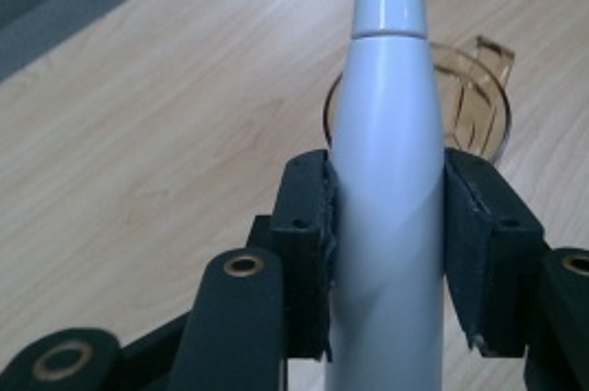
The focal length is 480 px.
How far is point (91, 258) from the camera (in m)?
0.29
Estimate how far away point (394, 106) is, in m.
0.09
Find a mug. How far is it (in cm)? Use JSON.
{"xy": [467, 97], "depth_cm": 22.4}
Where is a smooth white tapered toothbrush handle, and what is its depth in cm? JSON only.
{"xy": [385, 196], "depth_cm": 9.1}
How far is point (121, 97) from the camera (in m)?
0.35
